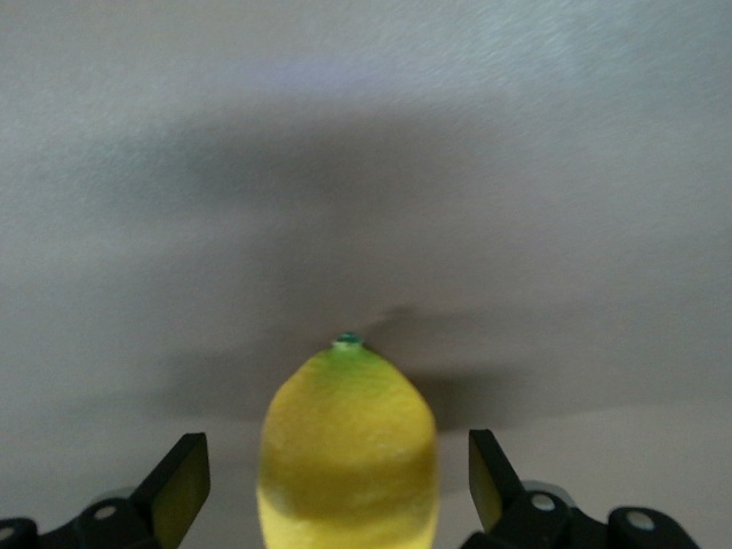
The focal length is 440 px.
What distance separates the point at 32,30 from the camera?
5.41 inches

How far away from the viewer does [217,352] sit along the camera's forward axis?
0.17 m

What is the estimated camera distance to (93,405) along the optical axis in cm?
19.0

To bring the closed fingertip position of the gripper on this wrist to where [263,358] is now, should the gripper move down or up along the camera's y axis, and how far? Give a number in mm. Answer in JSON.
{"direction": "up", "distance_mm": 28}

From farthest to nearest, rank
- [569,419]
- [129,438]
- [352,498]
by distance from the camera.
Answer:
[129,438] > [569,419] > [352,498]

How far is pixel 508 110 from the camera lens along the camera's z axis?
0.13 metres

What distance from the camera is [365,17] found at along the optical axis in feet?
0.42

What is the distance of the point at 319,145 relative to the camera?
0.464 ft

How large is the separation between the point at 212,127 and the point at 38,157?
0.07 m

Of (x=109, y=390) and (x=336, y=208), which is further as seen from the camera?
(x=109, y=390)

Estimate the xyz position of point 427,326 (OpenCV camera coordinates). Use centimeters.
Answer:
(2.1, 1.8, 16.1)

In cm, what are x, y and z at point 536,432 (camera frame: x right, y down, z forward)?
(6.6, 6.1, 17.2)

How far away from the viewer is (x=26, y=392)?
19.1 cm

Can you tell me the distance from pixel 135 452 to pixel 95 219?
10.7 cm

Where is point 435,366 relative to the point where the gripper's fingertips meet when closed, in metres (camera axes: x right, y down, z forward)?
(0.036, -0.026, 0.002)

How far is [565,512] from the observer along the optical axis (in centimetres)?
10.1

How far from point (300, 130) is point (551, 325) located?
0.11m

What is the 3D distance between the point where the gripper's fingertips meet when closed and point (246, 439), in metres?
0.05

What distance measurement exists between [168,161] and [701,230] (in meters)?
0.17

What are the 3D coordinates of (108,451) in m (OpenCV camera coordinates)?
(-0.118, 0.079, 0.199)

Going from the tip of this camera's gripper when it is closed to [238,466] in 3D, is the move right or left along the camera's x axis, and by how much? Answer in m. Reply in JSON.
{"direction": "left", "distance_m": 0.047}

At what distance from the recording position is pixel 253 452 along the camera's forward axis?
0.19 m

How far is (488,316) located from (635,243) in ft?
0.17

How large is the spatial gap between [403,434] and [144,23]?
149 mm

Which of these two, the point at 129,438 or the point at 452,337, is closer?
the point at 452,337

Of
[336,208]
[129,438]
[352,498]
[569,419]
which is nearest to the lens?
[352,498]

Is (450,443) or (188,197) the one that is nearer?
(188,197)
